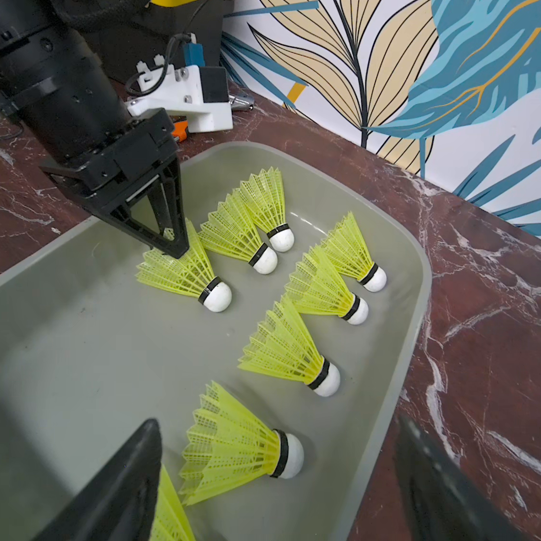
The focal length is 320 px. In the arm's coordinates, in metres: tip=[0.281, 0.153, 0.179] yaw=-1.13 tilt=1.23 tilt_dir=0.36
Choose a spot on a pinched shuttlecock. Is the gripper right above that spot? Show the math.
Pinched shuttlecock: at (235, 450)
Where the gripper would land: (224, 511)
Gap right in the image ≈ -0.001 m
Gap up in the image ≈ 0.023 m
Image right, in the arm's axes = (cos(yaw), sin(yaw)) = (cos(-1.13), sin(-1.13)) = (0.427, -0.904)
Image up, in the arm's axes = (-sin(yaw), cos(yaw)) = (0.904, 0.427)
Move = gap right × image right + gap up × image up = -0.001 × (0.427, -0.904) + 0.023 × (0.904, 0.427) = (0.020, 0.011) m
New position = tip + move = (0.281, 0.153) + (0.020, 0.011) = (0.301, 0.164) m
Length of the move = √(0.020² + 0.011²) = 0.023 m
Lined up (within 0.02 m)? 0.023 ≥ 0.02, so no
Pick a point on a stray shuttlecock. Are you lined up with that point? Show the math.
Stray shuttlecock: at (343, 245)
Where the gripper would land: (224, 511)
Gap right in the image ≈ 0.089 m
Gap up in the image ≈ 0.197 m
Image right, in the arm's axes = (cos(yaw), sin(yaw)) = (cos(-1.13), sin(-1.13)) = (0.427, -0.904)
Image up, in the arm's axes = (-sin(yaw), cos(yaw)) = (0.904, 0.427)
Move = gap right × image right + gap up × image up = 0.089 × (0.427, -0.904) + 0.197 × (0.904, 0.427) = (0.216, 0.004) m
New position = tip + move = (0.281, 0.153) + (0.216, 0.004) = (0.497, 0.157) m
Length of the move = √(0.216² + 0.004²) = 0.216 m
Lined up (within 0.02 m)? 0.216 ≥ 0.02, so no
